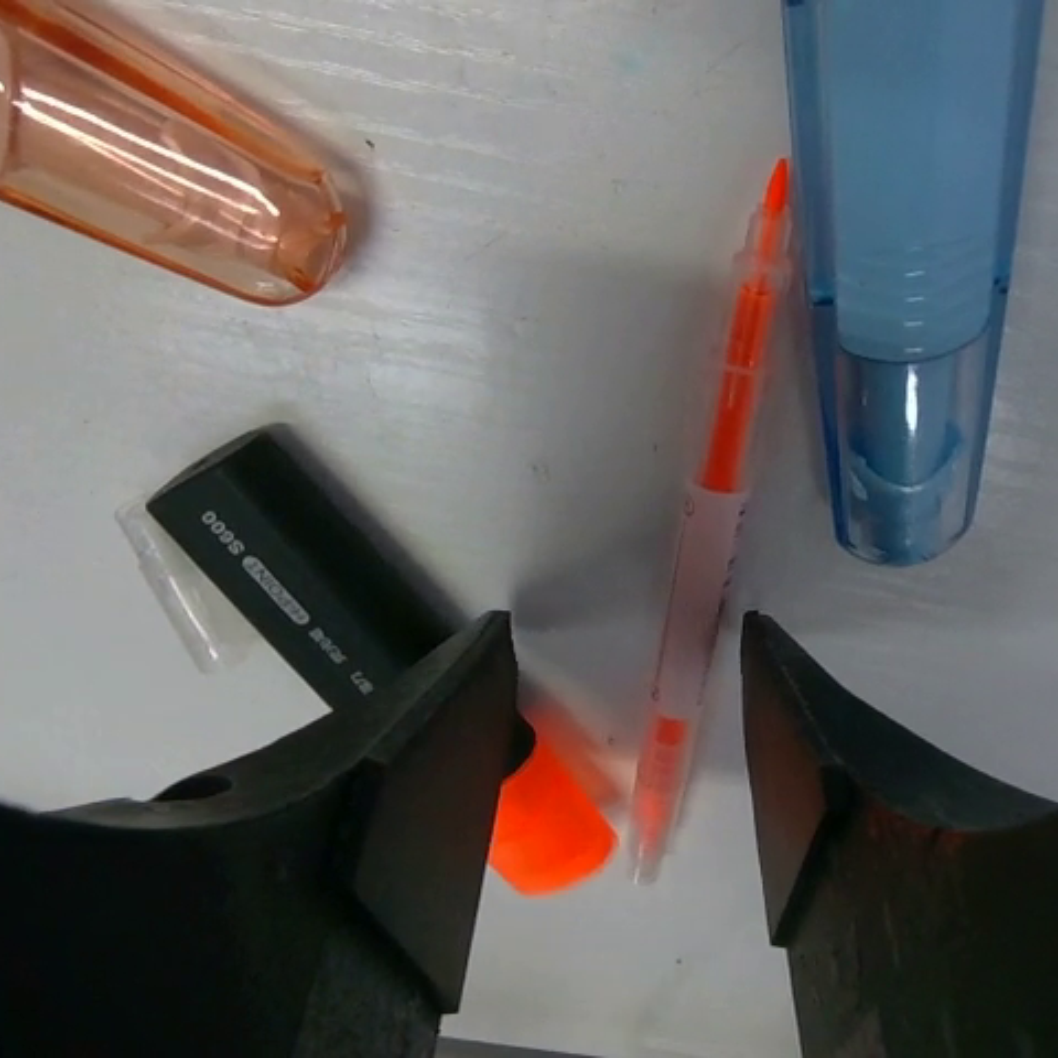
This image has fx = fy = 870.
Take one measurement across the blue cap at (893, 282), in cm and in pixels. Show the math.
True span ≈ 2.5 cm
Endpoints: (805, 282), (1008, 282)
Span in the image = 1008 - 805 = 203 px
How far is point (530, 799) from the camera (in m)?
0.16
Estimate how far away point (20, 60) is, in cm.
9.6
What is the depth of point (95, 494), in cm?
14.3
